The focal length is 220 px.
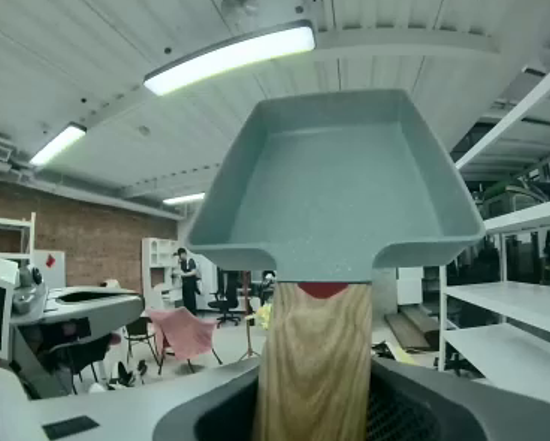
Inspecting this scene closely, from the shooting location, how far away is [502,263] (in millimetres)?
1234

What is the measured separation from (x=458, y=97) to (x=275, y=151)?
2.693m

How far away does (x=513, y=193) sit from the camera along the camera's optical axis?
806 millimetres

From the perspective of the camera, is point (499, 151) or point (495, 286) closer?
point (499, 151)

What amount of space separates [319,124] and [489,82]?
2.296 meters

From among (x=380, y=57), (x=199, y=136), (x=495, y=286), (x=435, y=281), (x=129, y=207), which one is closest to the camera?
(x=495, y=286)

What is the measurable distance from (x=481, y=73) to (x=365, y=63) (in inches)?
40.50

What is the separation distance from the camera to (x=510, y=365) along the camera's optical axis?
0.662m

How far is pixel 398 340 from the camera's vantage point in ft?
8.697

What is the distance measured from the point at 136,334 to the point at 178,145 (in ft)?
8.202

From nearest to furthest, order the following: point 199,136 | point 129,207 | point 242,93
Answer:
point 242,93 → point 199,136 → point 129,207

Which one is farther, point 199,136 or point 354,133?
point 199,136

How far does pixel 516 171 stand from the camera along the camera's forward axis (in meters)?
1.076

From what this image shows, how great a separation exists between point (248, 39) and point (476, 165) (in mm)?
1592

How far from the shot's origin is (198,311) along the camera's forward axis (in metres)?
4.960

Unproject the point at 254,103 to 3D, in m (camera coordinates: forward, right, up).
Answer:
(2.286, -0.235, 1.206)

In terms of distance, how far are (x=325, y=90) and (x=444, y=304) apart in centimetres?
219.8

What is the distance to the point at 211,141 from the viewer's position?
9.940ft

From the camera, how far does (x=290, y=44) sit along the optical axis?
118.1 centimetres

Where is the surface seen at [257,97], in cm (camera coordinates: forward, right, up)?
(219.7, -20.1, 122.7)

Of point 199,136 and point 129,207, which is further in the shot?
point 129,207

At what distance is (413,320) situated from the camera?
2980mm

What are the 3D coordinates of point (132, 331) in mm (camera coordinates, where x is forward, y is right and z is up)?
(2490, -1831, -1306)
